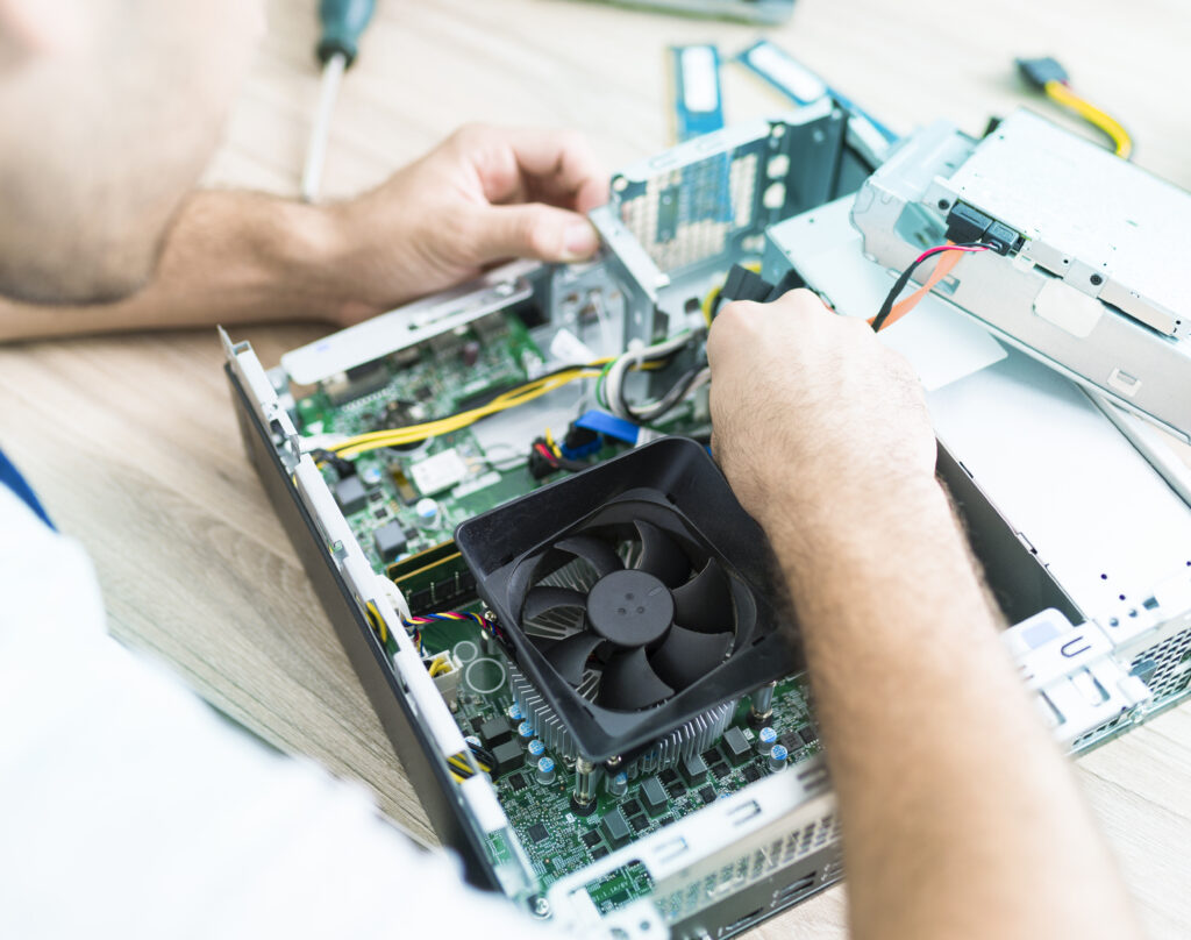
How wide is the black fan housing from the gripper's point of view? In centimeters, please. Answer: about 9.4 cm
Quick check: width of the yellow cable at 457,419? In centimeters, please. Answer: about 0.6 cm
